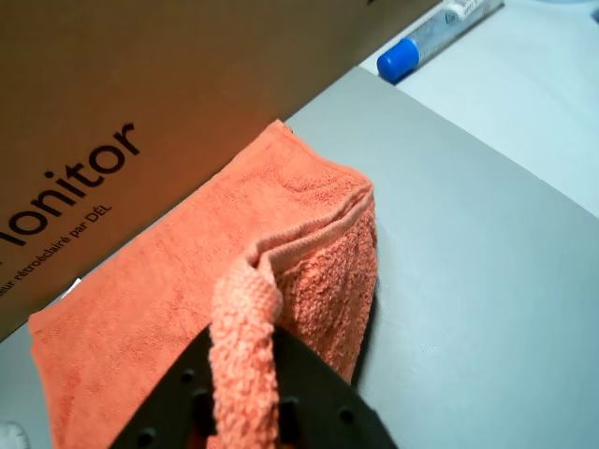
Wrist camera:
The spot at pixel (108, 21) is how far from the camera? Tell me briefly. From the lens, the spot at pixel (108, 21) is about 20.3cm away.
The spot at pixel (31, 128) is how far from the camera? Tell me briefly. From the lens, the spot at pixel (31, 128) is about 22.3cm away.
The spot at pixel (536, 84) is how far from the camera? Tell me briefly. From the lens, the spot at pixel (536, 84) is about 25.1cm away.
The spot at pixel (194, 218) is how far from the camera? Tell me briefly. From the lens, the spot at pixel (194, 218) is about 31.1cm away.
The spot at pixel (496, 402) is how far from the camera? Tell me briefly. From the lens, the spot at pixel (496, 402) is about 18.4cm away.
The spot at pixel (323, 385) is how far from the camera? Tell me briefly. From the lens, the spot at pixel (323, 385) is about 8.7cm away.
